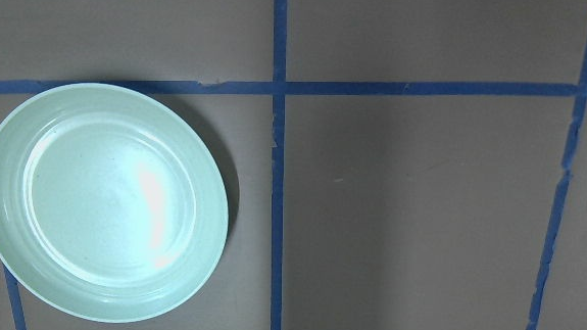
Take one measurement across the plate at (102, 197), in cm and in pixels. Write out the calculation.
Real span ≈ 19.5 cm
Edge pixels: (103, 84), (103, 321)
Span in pixels = 321 − 84 = 237 px
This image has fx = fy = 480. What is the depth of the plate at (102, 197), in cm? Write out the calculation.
Distance = focal length × real span / span in pixels = 480 × 19.5 / 237 = 39.5 cm
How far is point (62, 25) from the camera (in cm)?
35.8
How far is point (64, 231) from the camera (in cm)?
40.5
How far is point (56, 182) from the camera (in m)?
0.391
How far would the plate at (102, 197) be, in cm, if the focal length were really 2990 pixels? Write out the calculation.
Distance = focal length × real span / span in pixels = 2990 × 19.5 / 237 = 246.0 cm
